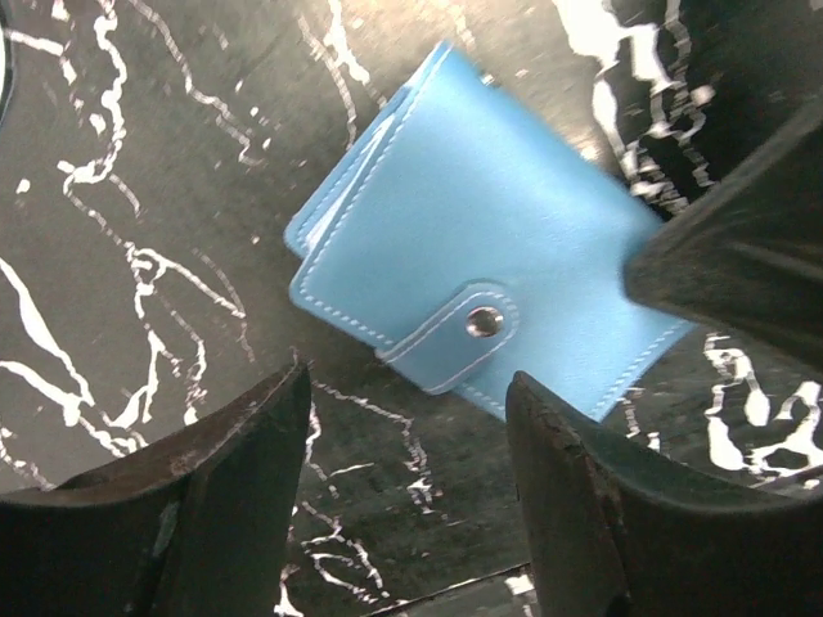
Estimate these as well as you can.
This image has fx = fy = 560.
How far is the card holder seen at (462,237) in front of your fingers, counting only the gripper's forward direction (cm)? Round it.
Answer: roughly 3 cm
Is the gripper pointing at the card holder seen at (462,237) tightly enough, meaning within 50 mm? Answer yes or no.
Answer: yes
